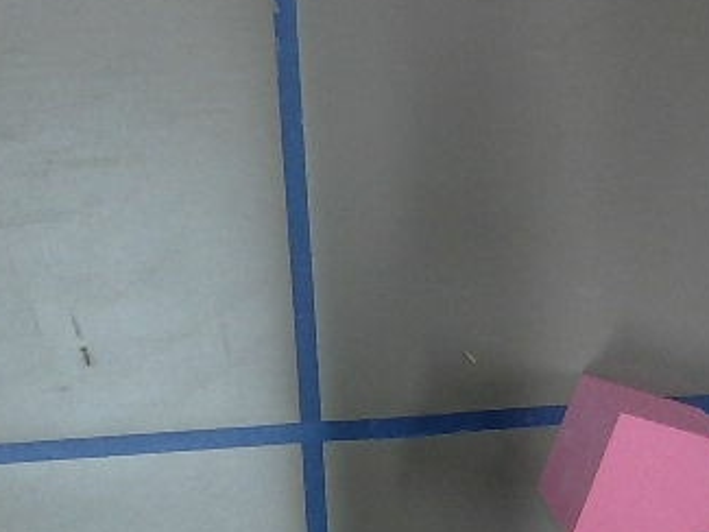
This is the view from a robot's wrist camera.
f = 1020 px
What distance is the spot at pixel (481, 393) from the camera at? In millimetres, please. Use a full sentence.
Measured from the camera, the spot at pixel (481, 393) is 475 mm away.
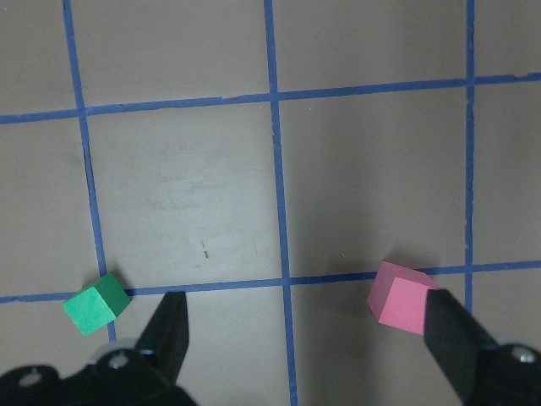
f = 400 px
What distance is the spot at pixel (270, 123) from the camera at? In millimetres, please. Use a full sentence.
Measured from the camera, the spot at pixel (270, 123) is 486 mm away.
